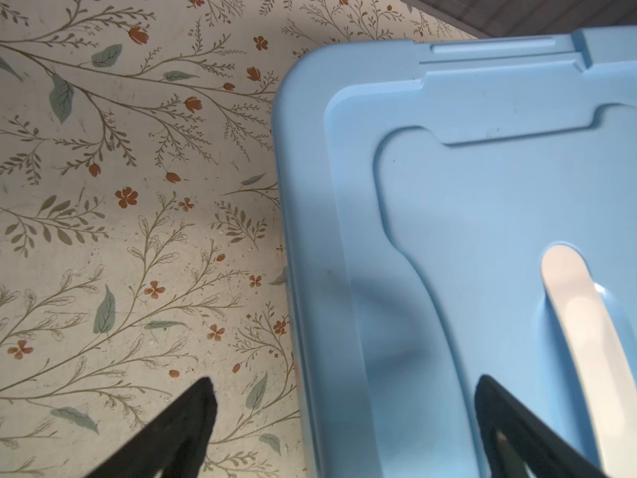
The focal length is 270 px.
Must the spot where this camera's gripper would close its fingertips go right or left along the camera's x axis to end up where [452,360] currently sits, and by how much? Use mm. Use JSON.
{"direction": "right", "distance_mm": 50}

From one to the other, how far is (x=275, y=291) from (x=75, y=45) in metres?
0.27

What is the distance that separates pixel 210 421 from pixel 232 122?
267 mm

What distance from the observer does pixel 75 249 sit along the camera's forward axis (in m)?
0.24

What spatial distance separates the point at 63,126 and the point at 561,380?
0.38 m

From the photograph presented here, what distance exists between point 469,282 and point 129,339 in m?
0.26

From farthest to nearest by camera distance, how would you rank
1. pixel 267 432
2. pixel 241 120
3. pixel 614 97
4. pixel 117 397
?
pixel 241 120
pixel 267 432
pixel 117 397
pixel 614 97

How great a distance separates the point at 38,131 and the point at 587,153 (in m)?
0.39

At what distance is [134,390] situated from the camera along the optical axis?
233mm

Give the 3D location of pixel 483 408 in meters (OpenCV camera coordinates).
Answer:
(0.054, 0.052, 0.083)

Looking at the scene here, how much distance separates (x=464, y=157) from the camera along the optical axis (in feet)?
0.41

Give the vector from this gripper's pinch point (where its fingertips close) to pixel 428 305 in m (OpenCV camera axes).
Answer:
(0.040, -0.024, 0.020)

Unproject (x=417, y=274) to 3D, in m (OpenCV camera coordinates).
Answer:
(0.044, 0.015, 0.115)

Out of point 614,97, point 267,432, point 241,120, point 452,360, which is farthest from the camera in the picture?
point 241,120

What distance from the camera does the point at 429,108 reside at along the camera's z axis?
0.13m

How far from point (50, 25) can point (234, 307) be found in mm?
278

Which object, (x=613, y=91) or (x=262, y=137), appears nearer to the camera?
(x=613, y=91)

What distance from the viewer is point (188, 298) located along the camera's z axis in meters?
0.26

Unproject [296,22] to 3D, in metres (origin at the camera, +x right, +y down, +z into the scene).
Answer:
(-0.026, -0.250, 0.337)

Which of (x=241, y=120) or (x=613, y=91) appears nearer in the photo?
(x=613, y=91)

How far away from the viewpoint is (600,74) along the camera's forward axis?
140 mm

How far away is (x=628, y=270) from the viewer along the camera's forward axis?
0.382 feet

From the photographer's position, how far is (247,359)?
261 mm

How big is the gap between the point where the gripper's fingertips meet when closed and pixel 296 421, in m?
0.21

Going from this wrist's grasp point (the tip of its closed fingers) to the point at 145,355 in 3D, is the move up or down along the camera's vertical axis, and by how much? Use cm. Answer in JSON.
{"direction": "down", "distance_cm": 4.0}

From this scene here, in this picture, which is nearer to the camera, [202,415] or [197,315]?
[202,415]

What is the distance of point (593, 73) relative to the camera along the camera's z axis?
140 mm
